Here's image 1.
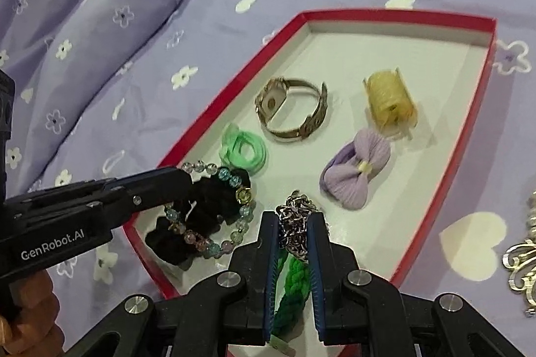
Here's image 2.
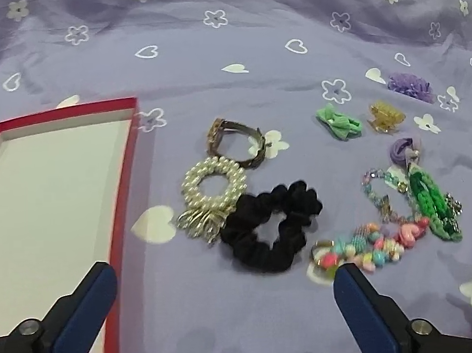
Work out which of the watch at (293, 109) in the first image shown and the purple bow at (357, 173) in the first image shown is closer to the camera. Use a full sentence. Of the purple bow at (357, 173) in the first image shown and the watch at (293, 109) in the first image shown, the one nearer the lens is the purple bow.
